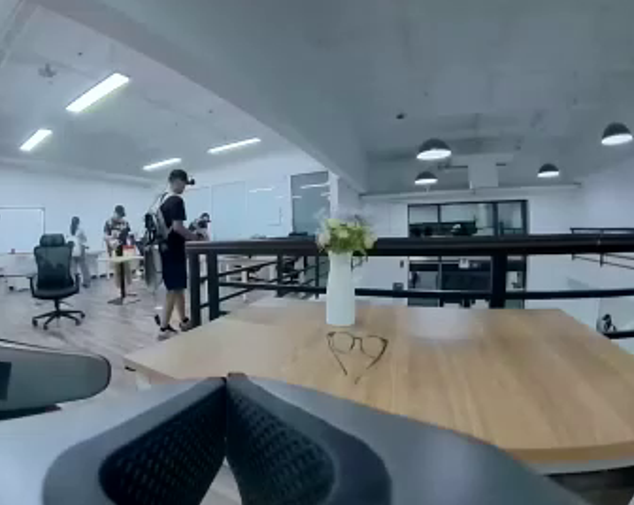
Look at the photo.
Prompt: Depth order question: does the point at 119,313 come after the point at 351,358 going away from the camera?
Response: yes

Prompt: Tell me the distance from the viewpoint to the point at 361,57. Give it in metres. Just the number.
Response: 3.26

Prompt: Of the point at 374,162 and the point at 46,196, which has the smaller depth?
Response: point at 46,196

